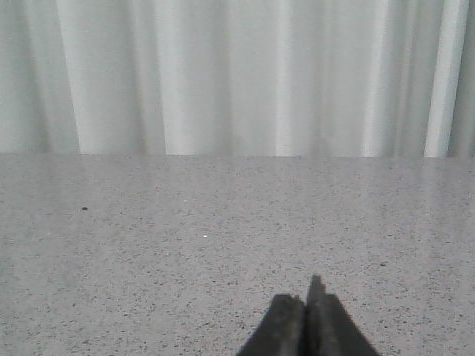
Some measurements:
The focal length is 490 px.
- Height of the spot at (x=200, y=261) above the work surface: 0.0 centimetres
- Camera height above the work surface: 24.1 centimetres
